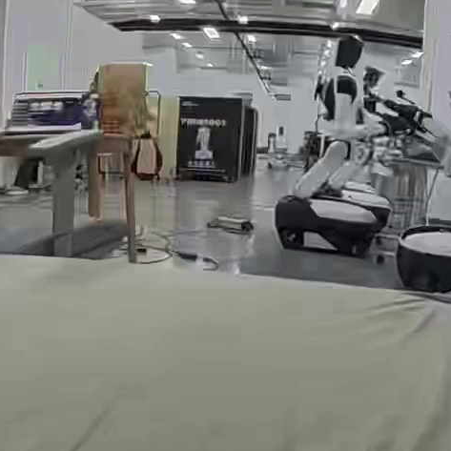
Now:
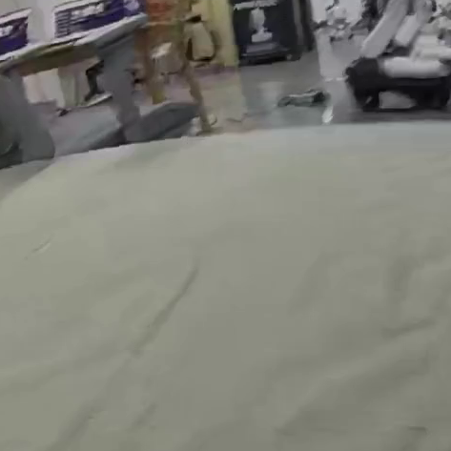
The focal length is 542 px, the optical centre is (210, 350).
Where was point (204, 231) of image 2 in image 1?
[115, 373]
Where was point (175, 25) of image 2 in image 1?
[126, 138]
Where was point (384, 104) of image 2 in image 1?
[306, 243]
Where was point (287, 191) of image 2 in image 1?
[197, 343]
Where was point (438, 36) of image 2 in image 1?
[369, 182]
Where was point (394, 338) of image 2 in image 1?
out of view
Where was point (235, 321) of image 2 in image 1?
out of view
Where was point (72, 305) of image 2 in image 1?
out of view
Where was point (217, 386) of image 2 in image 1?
out of view
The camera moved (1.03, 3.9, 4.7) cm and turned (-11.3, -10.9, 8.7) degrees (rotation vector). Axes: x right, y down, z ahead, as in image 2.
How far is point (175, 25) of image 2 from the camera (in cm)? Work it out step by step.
In image 1: (126, 138)
Lens distortion: too large to triangulate
Depth by eye ≈ 167.6 cm
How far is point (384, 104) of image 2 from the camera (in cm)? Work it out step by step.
In image 1: (306, 243)
Lens distortion: too large to triangulate
Depth by eye ≈ 321.0 cm
